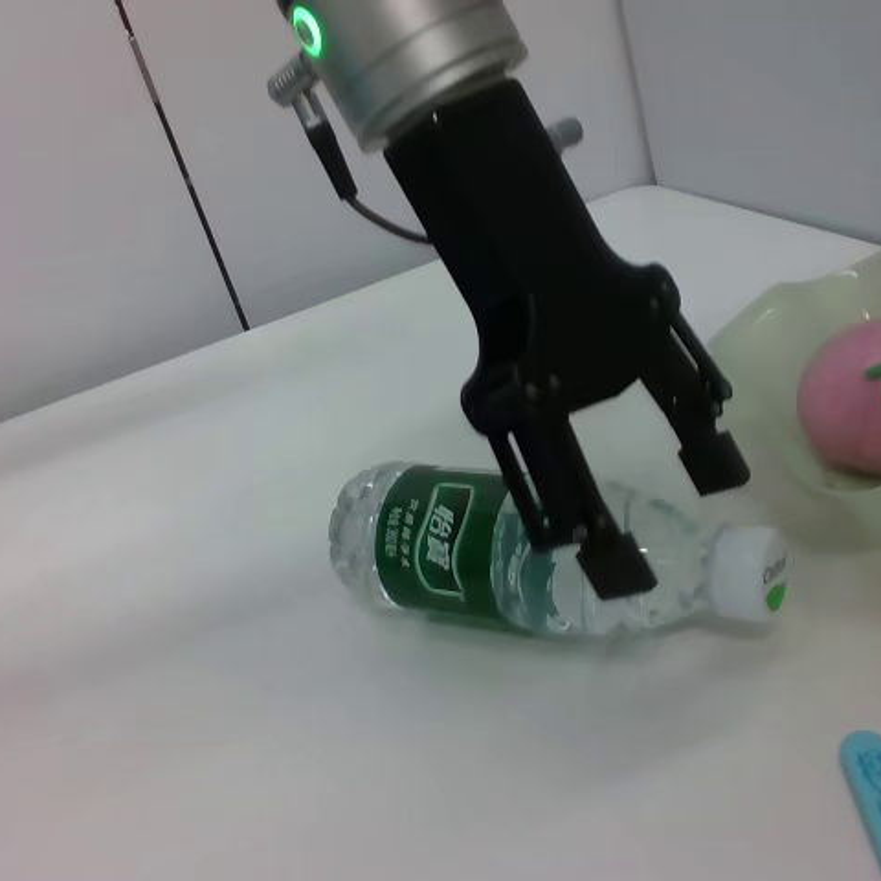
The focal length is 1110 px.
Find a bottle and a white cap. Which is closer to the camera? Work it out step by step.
Bottle: pixel (424, 540), depth ≈ 41.4 cm
White cap: pixel (747, 555), depth ≈ 36.8 cm
Comparison: 36.8 < 41.4
Closer to the camera: white cap
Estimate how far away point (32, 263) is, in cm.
79.1
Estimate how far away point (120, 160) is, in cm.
79.5
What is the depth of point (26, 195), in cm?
77.5
